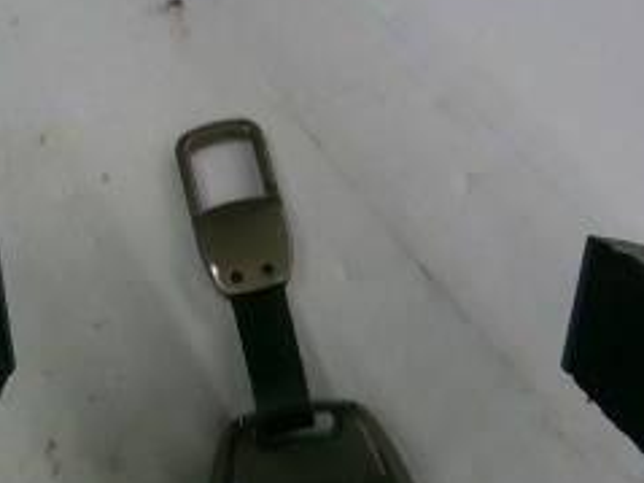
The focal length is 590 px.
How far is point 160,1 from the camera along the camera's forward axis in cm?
14.8

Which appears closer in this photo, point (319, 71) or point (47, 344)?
point (47, 344)

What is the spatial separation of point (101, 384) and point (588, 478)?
0.324 feet

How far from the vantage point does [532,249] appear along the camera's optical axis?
0.449ft

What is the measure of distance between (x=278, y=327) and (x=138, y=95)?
0.222 feet

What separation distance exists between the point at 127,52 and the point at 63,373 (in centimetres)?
8.0

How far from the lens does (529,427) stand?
12.6 centimetres

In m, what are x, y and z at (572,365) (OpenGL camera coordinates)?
(0.039, -0.020, -0.101)

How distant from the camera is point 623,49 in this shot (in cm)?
15.5

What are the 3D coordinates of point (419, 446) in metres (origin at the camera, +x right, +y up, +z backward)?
(0.019, -0.041, -0.123)

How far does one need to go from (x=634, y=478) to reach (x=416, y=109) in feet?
0.290

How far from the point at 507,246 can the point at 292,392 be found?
59 millimetres

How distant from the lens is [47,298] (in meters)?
0.121

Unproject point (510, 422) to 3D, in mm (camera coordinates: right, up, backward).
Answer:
(37, -36, -126)

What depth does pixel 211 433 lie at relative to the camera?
0.116 m

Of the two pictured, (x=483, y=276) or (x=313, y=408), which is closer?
(x=313, y=408)

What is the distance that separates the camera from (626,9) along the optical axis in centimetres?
15.8

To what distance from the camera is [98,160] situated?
0.132m

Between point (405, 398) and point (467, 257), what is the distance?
3.4 cm

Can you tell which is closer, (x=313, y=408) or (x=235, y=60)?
(x=313, y=408)

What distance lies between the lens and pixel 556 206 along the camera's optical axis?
0.461 feet
